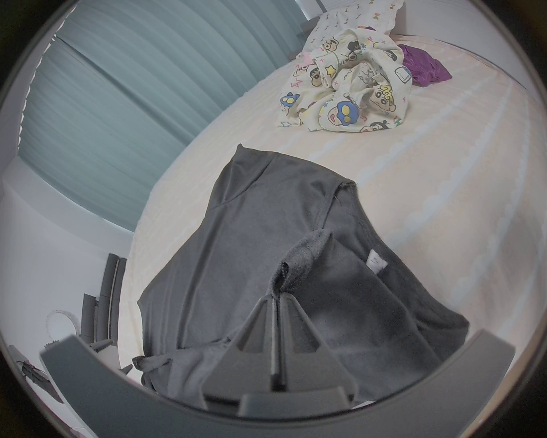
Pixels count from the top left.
[request] Tell me the distance between point (267, 258) and point (226, 197). Give it in millimetres. Digits only.
[reply] 152
[request] Tell me the distance between point (375, 313) and point (393, 295). Give it in millimetres. Digits only.
[reply] 21
[request] Tell me the distance between point (238, 229) and point (145, 240). Give it in millimetres. Digits only.
[reply] 648
[request] Compare point (226, 197) with point (270, 212): which one is closer to the camera?
[reply] point (270, 212)
[request] Depth reading at point (238, 229)? Give it in millimetres. Digits only.
[reply] 219
